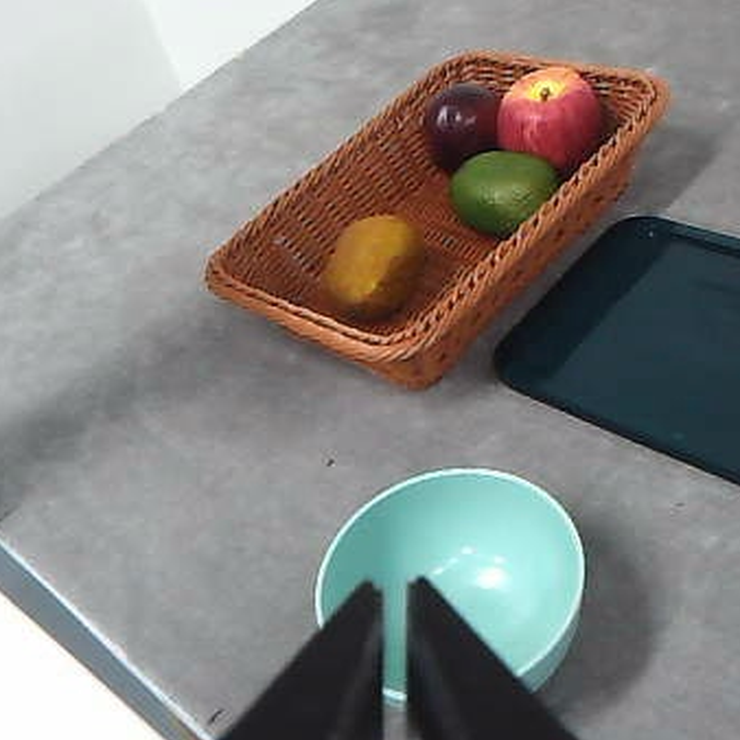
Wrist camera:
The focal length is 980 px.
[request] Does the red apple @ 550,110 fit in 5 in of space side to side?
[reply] Yes.
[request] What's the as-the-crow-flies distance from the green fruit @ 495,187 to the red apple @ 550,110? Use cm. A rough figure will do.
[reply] About 6 cm.
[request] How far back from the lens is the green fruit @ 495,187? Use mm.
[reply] It's about 626 mm away.
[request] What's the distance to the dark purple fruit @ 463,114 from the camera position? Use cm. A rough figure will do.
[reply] Maybe 68 cm.
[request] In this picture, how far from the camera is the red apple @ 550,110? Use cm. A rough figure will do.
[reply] Its depth is about 64 cm.
